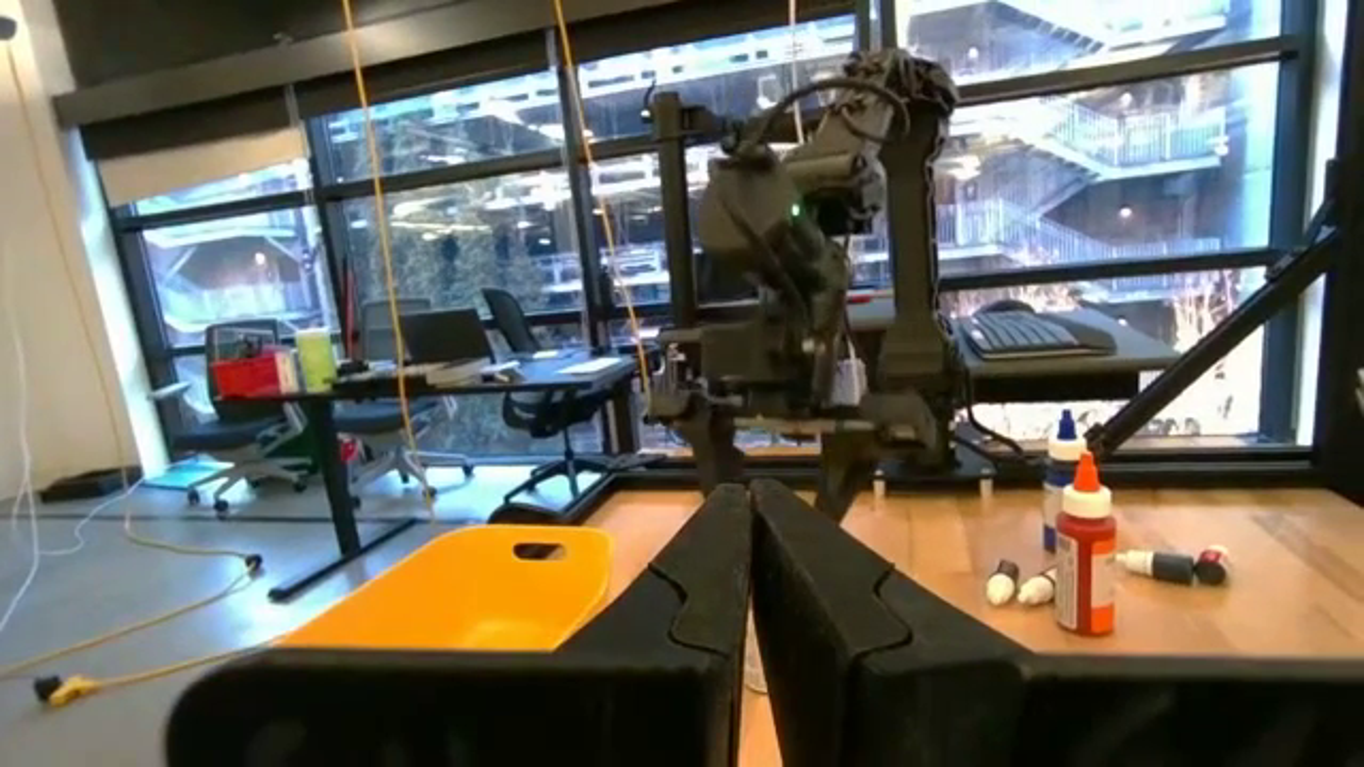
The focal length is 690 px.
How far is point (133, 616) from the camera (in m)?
2.618
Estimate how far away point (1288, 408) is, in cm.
267.7
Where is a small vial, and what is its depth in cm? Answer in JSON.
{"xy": [1002, 584], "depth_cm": 49.9}
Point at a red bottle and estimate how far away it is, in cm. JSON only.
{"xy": [1088, 529], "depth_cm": 43.4}
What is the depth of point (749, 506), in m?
0.092
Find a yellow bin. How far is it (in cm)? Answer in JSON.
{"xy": [465, 597], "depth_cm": 51.0}
